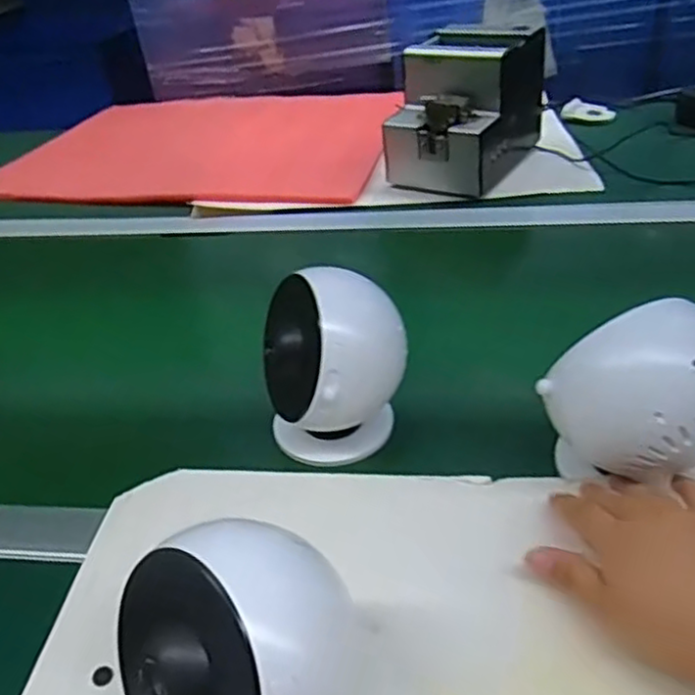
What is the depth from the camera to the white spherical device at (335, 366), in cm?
47.5
